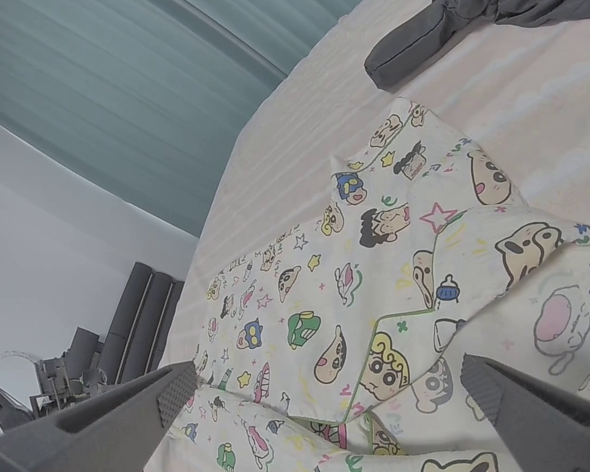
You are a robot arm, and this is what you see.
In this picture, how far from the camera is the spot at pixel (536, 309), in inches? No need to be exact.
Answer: About 5 in.
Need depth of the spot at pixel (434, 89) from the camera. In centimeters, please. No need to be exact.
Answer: About 29 cm.
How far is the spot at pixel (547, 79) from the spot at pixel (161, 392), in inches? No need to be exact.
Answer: About 13 in.
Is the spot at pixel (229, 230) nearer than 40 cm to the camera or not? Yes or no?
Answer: No.
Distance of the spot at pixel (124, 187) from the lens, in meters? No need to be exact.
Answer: About 2.12 m.
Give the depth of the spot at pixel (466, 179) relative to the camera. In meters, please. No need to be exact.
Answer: About 0.19 m.
